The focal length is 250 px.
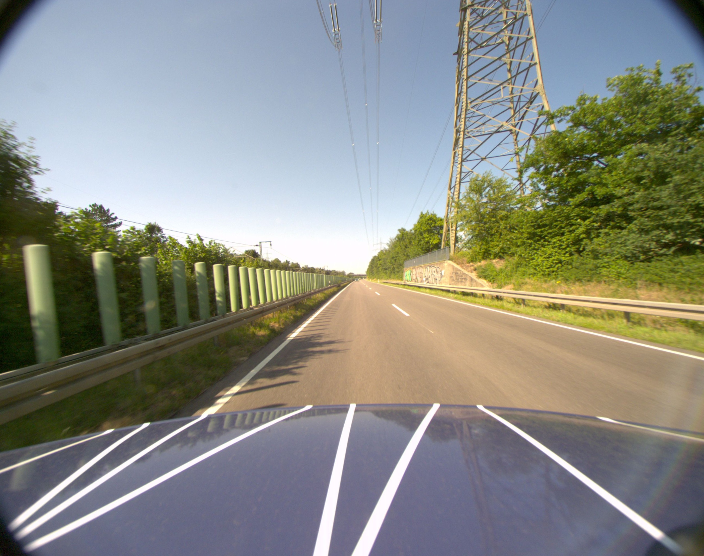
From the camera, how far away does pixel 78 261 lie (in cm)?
534

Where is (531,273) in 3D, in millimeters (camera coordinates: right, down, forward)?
(10518, -445, 14635)

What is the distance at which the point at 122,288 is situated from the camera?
6.08 metres

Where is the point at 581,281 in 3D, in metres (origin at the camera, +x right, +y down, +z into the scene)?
(10.37, 0.04, 11.21)

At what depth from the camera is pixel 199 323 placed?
5.09m

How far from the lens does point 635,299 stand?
8.60 m

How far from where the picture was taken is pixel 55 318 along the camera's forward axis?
4.19 metres

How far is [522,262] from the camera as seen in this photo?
15.8 metres

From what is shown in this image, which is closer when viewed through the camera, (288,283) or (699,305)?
(699,305)

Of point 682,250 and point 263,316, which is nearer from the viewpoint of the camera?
point 263,316

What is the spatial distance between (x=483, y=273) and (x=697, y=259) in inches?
382

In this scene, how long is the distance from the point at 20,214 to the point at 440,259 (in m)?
21.8

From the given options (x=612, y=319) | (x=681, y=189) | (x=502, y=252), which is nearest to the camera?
(x=612, y=319)

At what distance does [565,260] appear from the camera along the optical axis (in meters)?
12.5

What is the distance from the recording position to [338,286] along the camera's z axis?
39659 millimetres

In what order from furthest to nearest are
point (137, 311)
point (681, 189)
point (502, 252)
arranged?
point (502, 252)
point (681, 189)
point (137, 311)

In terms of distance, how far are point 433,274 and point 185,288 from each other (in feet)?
64.7

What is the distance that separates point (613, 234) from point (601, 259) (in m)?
1.29

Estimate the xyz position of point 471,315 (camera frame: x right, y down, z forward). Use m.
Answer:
(4.76, 1.40, 9.99)

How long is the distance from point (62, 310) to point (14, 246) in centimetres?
136

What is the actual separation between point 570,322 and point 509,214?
42.3 feet

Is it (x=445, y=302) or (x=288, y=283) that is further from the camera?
(x=445, y=302)

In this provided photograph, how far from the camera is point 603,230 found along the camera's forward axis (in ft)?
40.2
